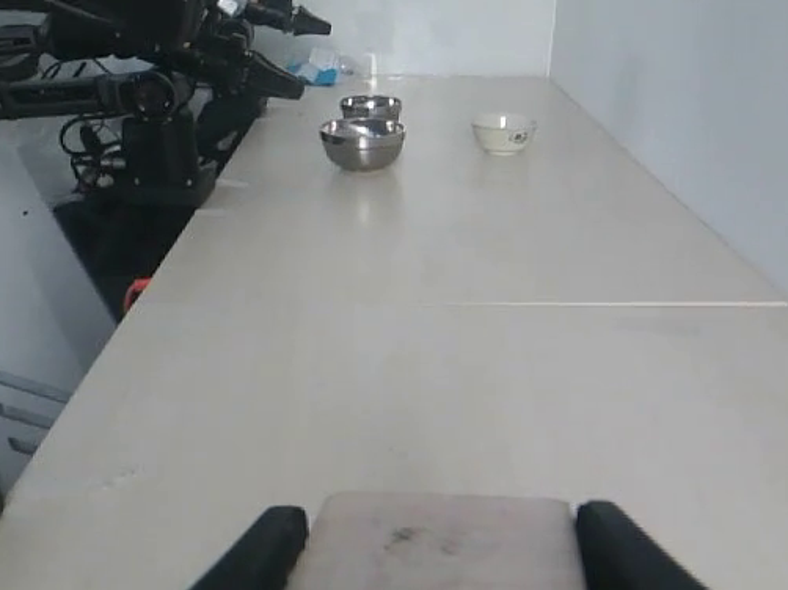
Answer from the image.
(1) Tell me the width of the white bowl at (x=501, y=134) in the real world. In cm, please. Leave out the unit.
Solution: 9
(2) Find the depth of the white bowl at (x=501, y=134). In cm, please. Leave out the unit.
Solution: 131
